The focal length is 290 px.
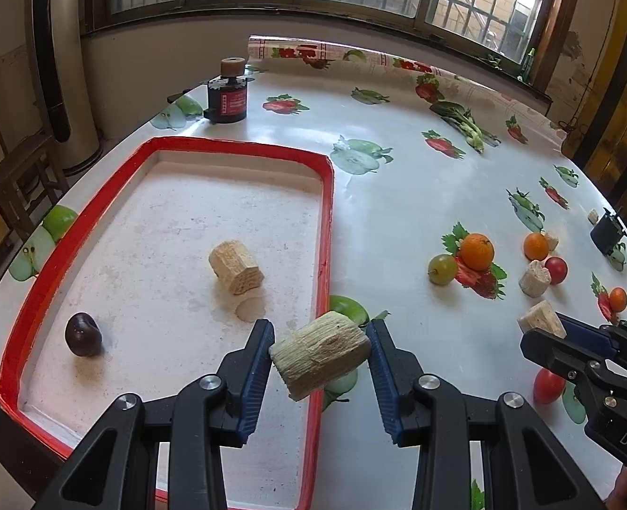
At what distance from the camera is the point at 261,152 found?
0.287 m

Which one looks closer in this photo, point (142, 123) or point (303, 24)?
point (303, 24)

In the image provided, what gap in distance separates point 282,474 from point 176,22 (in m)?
1.787

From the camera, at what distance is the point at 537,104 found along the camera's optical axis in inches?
40.35

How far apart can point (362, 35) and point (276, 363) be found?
4.707 ft

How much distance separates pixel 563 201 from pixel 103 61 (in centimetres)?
228.3

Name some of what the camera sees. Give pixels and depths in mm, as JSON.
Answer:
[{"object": "cork lid", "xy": [233, 67], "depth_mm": 316}, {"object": "beige ribbed chunk", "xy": [320, 353], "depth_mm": 103}, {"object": "red tomato", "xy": [548, 386], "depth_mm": 157}, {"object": "red tray", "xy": [326, 226], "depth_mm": 227}, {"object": "dark plum", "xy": [82, 334], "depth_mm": 133}]

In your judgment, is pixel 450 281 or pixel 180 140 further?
pixel 180 140

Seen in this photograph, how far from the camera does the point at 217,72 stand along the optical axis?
1273 millimetres

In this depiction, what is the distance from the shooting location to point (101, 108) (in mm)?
1430

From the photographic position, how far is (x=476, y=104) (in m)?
0.567

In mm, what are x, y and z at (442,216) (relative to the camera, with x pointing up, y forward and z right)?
(42, 298, 143)

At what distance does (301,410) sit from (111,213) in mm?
235

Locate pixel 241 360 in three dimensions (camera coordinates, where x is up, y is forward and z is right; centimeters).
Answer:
(-3.6, 9.3, -2.5)

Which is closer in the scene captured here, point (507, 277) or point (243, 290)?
point (243, 290)

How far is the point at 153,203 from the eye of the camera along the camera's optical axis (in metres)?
0.245

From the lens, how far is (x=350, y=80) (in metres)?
0.562

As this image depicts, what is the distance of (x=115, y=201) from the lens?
0.747ft
